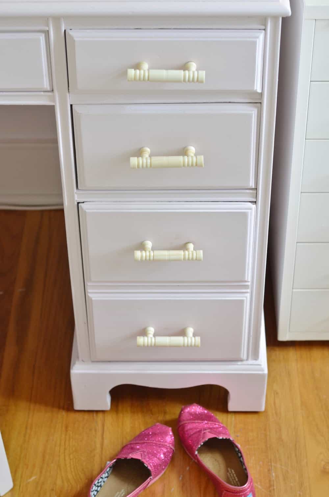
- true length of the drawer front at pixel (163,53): 0.3 m
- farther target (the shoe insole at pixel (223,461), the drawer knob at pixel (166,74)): the shoe insole
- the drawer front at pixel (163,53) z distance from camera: 1.7 m
